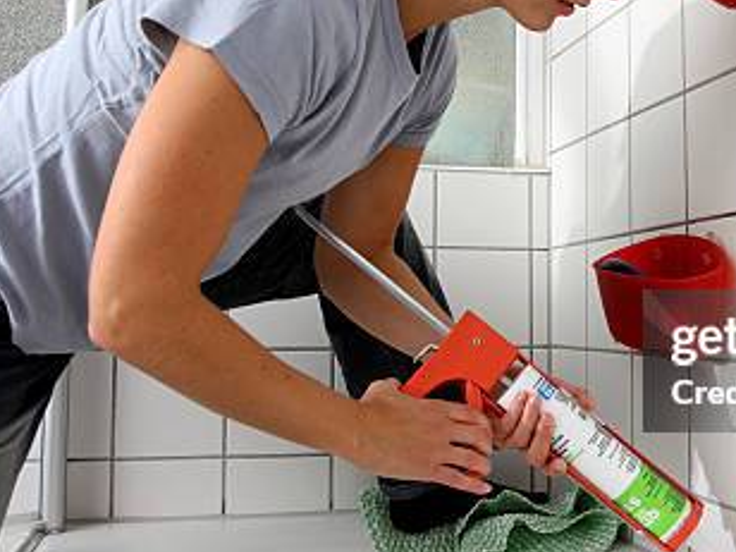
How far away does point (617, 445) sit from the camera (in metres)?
0.84

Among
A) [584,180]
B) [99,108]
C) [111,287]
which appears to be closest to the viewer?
[111,287]

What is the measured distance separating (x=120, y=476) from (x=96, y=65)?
0.77m

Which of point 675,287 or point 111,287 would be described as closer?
point 111,287

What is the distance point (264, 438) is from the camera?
1454 millimetres

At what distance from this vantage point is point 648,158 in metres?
1.14

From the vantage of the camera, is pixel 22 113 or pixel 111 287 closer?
pixel 111 287

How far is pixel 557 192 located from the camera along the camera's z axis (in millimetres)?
1471

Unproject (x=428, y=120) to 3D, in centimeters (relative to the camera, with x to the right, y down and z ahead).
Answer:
(7, -17, 105)

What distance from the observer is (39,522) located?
54.8 inches

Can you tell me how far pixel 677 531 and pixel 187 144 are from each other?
0.52 metres

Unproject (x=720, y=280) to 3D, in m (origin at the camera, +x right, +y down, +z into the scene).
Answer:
(0.34, 0.01, 0.92)

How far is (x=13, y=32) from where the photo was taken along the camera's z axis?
147 cm

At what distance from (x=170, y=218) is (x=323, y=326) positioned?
789mm

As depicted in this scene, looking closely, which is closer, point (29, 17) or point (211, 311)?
point (211, 311)

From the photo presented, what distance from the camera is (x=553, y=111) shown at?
151 centimetres

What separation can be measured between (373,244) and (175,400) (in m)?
0.43

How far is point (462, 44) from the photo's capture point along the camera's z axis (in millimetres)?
1562

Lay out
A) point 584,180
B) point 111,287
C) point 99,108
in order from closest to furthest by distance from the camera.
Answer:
point 111,287 < point 99,108 < point 584,180

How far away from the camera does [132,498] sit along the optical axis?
4.73 ft

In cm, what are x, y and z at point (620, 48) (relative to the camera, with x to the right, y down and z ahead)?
(33, -30, 124)

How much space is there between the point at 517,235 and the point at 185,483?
0.59 metres

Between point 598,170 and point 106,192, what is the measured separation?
0.70 metres
